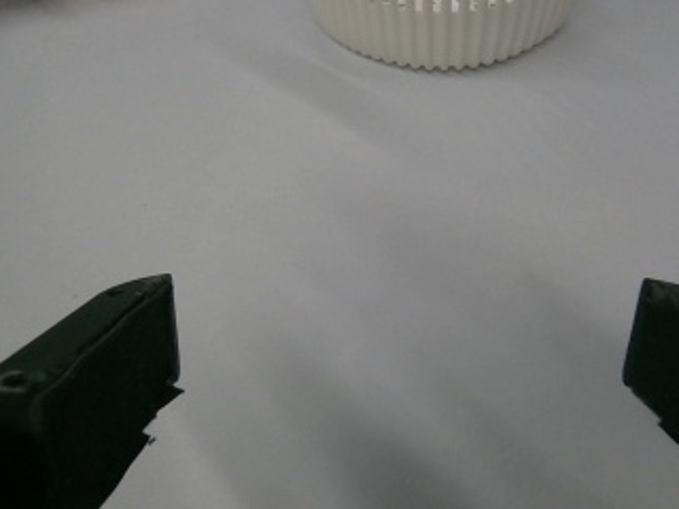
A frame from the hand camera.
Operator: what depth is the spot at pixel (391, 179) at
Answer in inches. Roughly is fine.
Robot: 7 in.
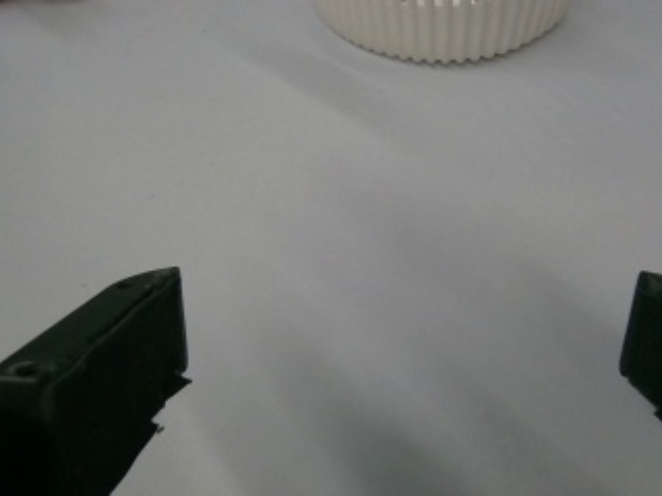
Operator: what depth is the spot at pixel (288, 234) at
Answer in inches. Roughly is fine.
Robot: 7 in.
